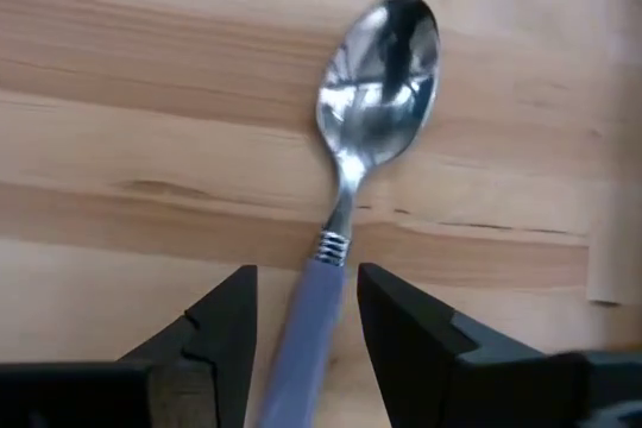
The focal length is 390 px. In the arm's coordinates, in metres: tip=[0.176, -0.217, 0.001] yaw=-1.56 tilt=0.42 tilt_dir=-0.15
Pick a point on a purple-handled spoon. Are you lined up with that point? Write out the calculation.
Purple-handled spoon: at (344, 214)
Going straight down, the gripper lands at: (303, 274)
Offset right in the picture ~ 0.013 m
Offset up in the picture ~ 0.020 m
Picture right, in the arm's axes = (cos(yaw), sin(yaw)) = (cos(-1.56), sin(-1.56)) = (0.011, -1.000)
Picture up, in the arm's axes = (-sin(yaw), cos(yaw)) = (1.000, 0.011)
Move = offset right * picture right + offset up * picture up = 0.013 * (0.011, -1.000) + 0.020 * (1.000, 0.011) = (0.020, -0.013) m
Goal = tip + move = (0.176, -0.217) + (0.020, -0.013) = (0.196, -0.230) m
Length of the move = sqrt(0.020**2 + (-0.013)**2) = 0.024 m
Lined up (within 0.02 m)? 0.024 >= 0.02, so no
